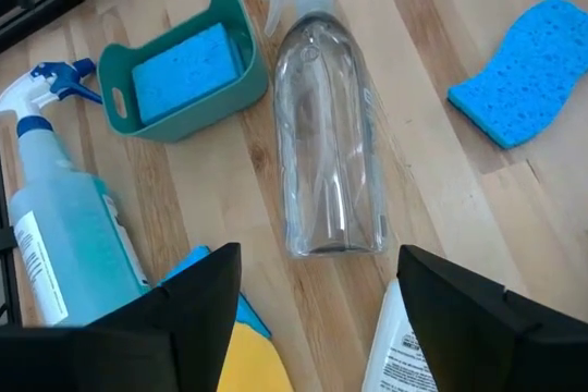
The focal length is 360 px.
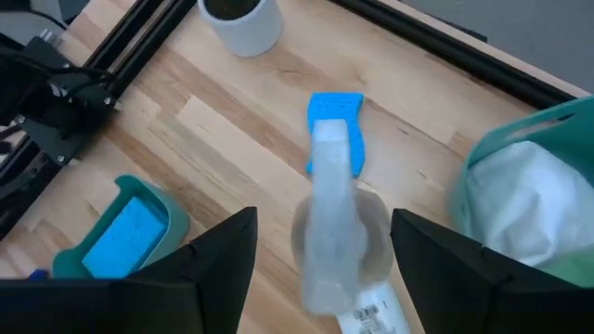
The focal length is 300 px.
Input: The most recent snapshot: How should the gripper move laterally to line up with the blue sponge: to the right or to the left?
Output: left
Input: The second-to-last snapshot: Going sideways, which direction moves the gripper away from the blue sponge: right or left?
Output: left
